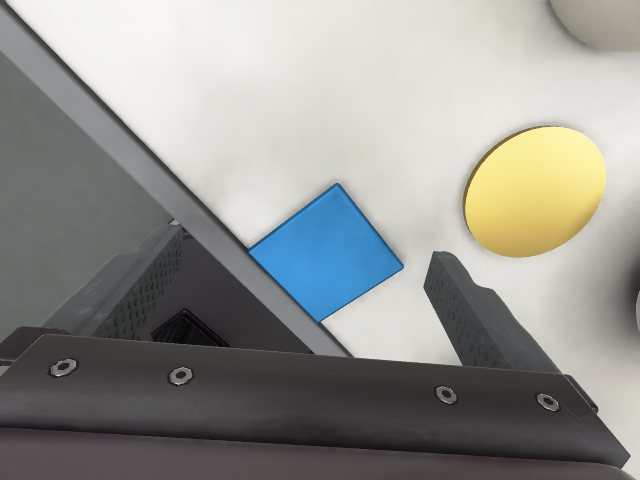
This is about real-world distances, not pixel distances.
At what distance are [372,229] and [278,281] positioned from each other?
0.06 metres

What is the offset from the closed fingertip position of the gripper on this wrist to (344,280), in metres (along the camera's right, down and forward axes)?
(0.018, 0.014, 0.031)

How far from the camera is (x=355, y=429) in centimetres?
6.1

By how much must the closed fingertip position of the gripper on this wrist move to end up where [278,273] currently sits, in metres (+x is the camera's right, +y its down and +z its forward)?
(-0.017, 0.010, 0.028)

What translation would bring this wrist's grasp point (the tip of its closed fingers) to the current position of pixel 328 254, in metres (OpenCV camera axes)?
(0.010, -0.001, 0.024)

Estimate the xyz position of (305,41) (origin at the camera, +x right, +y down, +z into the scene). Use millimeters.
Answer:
(-6, -82, 149)

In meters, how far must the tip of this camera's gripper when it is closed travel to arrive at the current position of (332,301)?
0.05

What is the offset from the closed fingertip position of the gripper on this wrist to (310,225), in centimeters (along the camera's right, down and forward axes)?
(0.0, -1.5, 1.6)

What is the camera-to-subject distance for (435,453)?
61 millimetres

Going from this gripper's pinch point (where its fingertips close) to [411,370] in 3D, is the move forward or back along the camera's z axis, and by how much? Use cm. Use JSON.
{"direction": "back", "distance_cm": 8.9}

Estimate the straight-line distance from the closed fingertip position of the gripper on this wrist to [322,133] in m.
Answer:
0.06

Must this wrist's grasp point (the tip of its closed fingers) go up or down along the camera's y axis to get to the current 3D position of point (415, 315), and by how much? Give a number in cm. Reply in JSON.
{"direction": "down", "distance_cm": 3.6}

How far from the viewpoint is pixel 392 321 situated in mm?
211

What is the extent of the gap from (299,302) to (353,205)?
0.06 m

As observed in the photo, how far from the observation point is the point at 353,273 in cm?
19.2

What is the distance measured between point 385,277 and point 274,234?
0.06 metres

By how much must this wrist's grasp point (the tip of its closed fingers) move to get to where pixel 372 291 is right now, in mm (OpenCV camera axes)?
(35, 21, 39)

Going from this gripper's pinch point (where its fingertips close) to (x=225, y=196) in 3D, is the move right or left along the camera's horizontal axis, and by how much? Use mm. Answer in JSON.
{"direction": "left", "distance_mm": 41}

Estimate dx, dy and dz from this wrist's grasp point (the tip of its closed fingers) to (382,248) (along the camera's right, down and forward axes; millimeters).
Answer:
(37, -4, 22)

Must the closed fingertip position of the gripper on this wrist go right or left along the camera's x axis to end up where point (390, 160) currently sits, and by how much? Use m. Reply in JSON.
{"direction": "right", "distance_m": 0.038}
